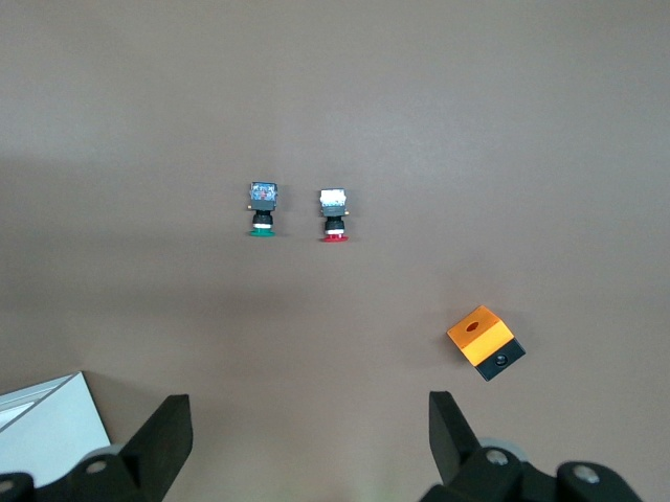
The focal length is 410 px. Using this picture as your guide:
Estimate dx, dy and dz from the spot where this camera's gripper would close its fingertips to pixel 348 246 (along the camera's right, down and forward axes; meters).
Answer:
(0.027, -0.069, 0.457)

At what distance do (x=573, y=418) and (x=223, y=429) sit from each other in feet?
1.93

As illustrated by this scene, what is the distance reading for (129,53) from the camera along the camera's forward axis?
0.57 meters

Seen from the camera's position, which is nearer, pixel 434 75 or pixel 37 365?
pixel 434 75

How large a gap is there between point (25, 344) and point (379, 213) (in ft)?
1.96

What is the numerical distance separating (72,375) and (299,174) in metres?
0.48

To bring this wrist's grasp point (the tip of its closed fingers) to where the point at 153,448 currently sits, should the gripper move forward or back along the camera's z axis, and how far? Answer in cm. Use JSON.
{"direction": "back", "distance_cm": 4.5}

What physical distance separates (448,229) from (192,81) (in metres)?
0.43

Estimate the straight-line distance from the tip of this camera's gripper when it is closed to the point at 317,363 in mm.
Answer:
504

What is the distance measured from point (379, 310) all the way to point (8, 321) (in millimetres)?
585

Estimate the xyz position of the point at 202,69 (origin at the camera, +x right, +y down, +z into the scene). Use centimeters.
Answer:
(-19.2, -26.1, 57.4)

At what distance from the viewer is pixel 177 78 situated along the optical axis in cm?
57.5

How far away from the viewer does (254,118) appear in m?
0.59

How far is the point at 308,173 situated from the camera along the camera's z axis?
0.60m

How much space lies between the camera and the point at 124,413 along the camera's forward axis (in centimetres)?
66.2

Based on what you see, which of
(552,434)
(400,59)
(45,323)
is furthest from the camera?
(552,434)

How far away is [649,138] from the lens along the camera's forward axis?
1.962ft

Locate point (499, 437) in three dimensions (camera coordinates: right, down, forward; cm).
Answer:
(27.5, 31.3, 68.0)

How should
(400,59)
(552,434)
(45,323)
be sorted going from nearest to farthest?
(400,59), (45,323), (552,434)

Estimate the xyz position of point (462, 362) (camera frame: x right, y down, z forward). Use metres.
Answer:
(0.202, 0.178, 0.656)

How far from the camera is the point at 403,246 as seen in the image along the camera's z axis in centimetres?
62.2

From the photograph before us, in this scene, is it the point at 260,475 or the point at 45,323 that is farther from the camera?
the point at 260,475

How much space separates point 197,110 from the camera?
0.58 meters

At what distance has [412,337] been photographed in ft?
2.12

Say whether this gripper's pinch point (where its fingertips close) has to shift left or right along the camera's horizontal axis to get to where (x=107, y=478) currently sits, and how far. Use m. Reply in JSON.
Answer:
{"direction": "left", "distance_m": 0.046}

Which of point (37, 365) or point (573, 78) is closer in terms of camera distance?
point (573, 78)

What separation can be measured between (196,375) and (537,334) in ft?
1.82
